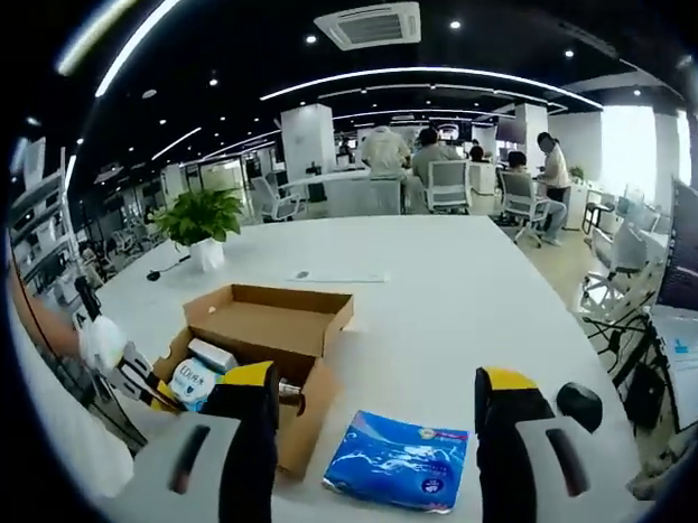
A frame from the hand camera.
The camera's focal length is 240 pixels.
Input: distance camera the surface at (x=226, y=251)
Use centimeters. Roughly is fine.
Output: ~104 cm
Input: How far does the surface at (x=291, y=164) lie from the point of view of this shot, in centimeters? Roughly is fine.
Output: ~494 cm
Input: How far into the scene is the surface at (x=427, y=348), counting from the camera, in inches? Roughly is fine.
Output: ~15 in
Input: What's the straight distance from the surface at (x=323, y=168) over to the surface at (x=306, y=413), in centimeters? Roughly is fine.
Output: ~513 cm
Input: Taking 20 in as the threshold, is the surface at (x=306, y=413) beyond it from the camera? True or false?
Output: False
